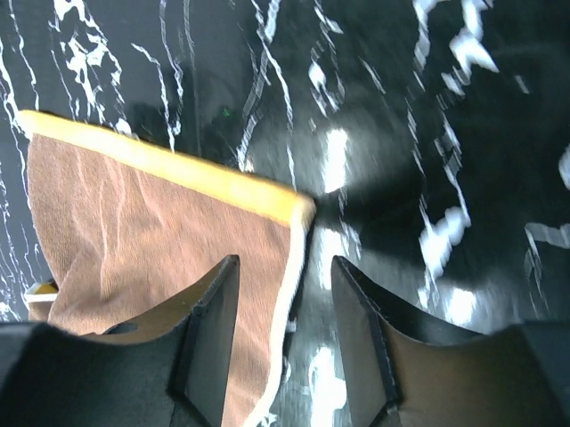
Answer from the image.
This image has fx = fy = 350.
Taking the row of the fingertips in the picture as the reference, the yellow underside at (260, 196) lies above it.
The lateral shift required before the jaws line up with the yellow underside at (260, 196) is 0.012m to the left.
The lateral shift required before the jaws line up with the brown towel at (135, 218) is 0.095m to the left.
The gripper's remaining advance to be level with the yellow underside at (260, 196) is 0.038m.
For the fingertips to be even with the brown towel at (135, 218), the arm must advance 0.061m.
